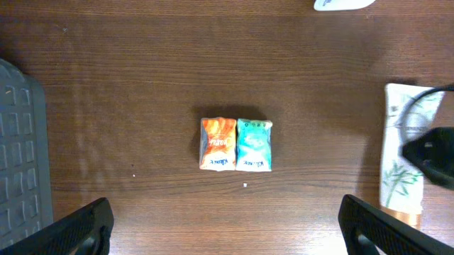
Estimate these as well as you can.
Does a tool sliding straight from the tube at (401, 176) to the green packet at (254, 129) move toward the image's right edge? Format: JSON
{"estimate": "no"}
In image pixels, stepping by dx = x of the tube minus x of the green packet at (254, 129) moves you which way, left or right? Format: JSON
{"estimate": "right"}
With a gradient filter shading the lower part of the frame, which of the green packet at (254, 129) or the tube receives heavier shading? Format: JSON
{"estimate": "the tube"}
